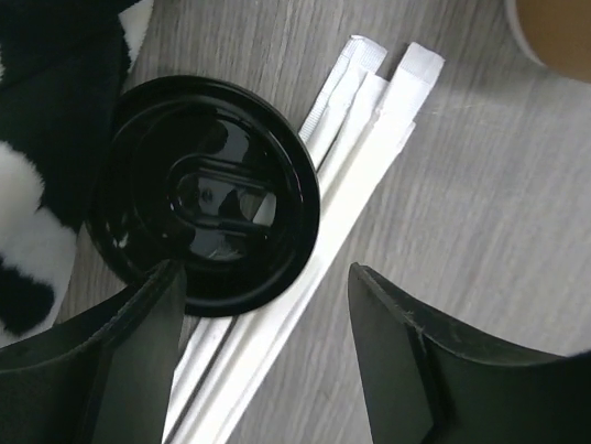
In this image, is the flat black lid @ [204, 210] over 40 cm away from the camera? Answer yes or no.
No.
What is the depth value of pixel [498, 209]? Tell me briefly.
18.2 cm.
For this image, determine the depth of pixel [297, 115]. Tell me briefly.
16.6 cm or so.
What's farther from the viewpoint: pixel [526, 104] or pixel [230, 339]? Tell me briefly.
Looks like pixel [230, 339].
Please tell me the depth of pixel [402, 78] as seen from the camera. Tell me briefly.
About 15.6 cm.
